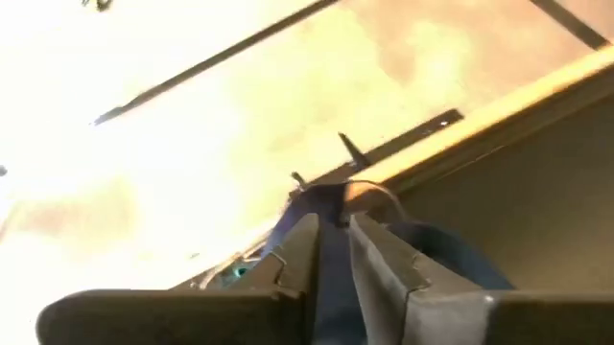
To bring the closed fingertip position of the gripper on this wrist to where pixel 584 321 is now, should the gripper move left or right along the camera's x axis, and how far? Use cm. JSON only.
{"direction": "right", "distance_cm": 2.2}

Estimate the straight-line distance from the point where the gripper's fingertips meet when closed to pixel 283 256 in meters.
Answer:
0.041

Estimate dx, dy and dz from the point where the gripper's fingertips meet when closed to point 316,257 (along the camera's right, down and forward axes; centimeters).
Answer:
(-0.8, 0.1, -3.3)

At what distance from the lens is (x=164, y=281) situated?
14.99 inches

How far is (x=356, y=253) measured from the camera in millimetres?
94

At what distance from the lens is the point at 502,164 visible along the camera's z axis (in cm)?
32.9

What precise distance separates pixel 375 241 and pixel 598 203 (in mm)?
336

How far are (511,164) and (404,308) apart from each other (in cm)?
33.1

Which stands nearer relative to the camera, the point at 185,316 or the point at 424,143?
the point at 185,316

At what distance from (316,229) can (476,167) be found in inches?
11.92

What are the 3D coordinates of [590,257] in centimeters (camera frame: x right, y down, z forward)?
(25.6, 7.4, 28.0)

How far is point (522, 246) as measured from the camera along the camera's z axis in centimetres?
29.5

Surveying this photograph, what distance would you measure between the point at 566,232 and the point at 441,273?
1.031 ft

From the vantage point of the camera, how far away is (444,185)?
0.334 meters

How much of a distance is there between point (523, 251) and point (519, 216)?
3.5cm

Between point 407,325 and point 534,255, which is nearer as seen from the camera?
point 407,325

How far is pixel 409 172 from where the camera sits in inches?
12.90

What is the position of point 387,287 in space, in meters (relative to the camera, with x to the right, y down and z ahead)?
(0.018, 0.025, 0.071)

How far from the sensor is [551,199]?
0.305 meters

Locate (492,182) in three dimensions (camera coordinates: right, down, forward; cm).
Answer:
(19.2, 0.7, 32.4)

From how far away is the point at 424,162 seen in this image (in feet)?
1.069

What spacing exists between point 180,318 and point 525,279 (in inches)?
13.35

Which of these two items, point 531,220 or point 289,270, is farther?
point 531,220

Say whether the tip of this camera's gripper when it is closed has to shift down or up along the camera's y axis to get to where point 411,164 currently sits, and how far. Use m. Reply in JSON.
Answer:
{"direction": "up", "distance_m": 0.031}

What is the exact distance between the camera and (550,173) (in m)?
0.315

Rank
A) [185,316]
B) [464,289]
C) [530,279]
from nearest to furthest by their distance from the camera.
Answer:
[185,316] → [464,289] → [530,279]

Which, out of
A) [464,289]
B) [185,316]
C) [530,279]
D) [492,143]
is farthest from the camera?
[492,143]
